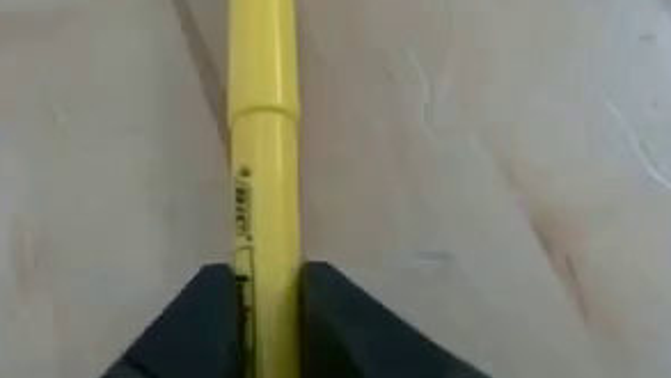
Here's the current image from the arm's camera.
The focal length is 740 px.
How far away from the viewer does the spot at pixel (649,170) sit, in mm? About 118 millimetres from the camera.
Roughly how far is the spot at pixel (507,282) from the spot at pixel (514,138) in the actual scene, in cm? Somewhere around 2.3 centimetres.
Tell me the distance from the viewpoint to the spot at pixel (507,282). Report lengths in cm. The depth is 10.7 centimetres.
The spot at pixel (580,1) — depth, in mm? 130 millimetres, roughly.
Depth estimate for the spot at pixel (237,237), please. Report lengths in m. 0.097 metres or so.
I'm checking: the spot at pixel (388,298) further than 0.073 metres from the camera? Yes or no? Yes
